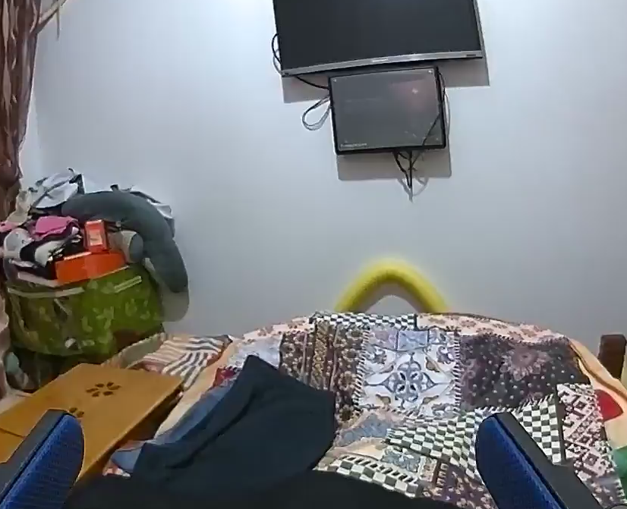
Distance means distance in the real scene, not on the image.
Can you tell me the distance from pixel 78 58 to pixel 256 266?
134.9 cm

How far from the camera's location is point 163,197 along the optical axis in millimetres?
1944

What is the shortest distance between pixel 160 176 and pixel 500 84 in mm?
1414

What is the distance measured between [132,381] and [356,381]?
1.720ft

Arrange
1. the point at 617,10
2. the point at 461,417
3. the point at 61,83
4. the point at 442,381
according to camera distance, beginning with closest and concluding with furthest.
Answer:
1. the point at 461,417
2. the point at 442,381
3. the point at 617,10
4. the point at 61,83

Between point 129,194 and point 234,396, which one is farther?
point 129,194

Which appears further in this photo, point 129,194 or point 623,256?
point 129,194

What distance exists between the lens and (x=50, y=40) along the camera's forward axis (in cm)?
195.1

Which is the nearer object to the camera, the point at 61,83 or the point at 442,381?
the point at 442,381

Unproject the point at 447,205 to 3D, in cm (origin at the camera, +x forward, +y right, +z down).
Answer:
(165.4, 48.6, -17.9)

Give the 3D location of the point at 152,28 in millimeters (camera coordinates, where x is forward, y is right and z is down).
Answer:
(1801, -678, -1003)

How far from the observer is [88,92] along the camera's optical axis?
1.945 meters

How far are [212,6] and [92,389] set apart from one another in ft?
5.047

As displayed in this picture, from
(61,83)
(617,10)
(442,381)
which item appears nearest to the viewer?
(442,381)

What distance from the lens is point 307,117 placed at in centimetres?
172.2

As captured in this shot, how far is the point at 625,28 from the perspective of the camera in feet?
4.325

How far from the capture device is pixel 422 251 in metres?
1.714

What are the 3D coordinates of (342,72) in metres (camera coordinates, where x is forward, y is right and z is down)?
(1.594, 0.111, -0.652)

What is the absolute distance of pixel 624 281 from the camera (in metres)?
1.520

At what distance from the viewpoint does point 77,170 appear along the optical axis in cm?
204.1

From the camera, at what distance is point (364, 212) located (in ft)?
5.707

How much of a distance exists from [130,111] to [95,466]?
5.341ft

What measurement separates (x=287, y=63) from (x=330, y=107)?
230mm
